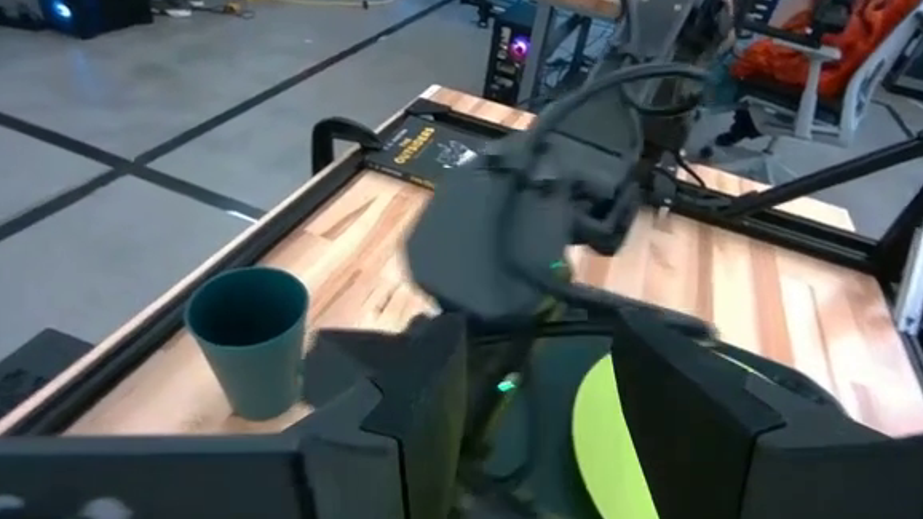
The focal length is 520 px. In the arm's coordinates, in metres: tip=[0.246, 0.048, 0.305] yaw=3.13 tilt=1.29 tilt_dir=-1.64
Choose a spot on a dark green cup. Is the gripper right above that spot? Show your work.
Dark green cup: pixel (246, 310)
Going straight down, the gripper lands: below the image
Gap right in the image ≈ -0.163 m
Gap up in the image ≈ 0.220 m
Image right, in the arm's axes = (cos(yaw), sin(yaw)) = (cos(3.13), sin(3.13)) = (-1.000, 0.012)
Image up, in the arm's axes = (-sin(yaw), cos(yaw)) = (-0.012, -1.000)
Move = gap right × image right + gap up × image up = -0.163 × (-1.000, 0.012) + 0.220 × (-0.012, -1.000) = (0.160, -0.222) m
Goal = tip + move = (0.246, 0.048) + (0.160, -0.222) = (0.406, -0.174) m
Length of the move = √(0.160² + (-0.222)²) = 0.274 m
Lined up (within 0.02 m)? 0.274 ≥ 0.02, so no
